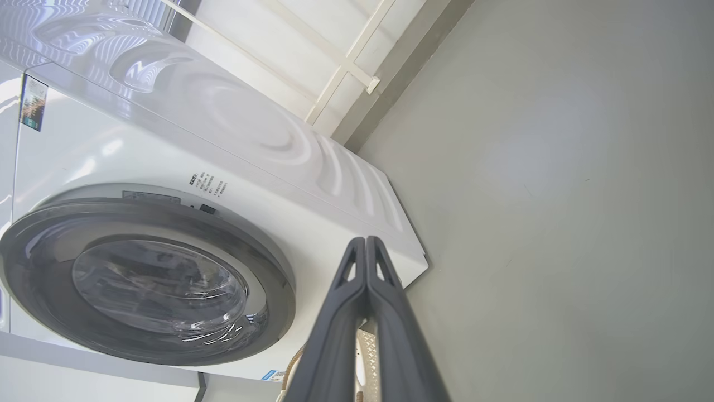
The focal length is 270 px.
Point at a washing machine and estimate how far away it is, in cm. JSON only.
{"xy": [187, 207], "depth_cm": 37.0}
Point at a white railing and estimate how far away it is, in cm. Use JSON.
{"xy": [343, 59], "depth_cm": 99.7}
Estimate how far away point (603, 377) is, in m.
0.298
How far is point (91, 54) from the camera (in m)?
0.358
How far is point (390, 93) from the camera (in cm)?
101.7
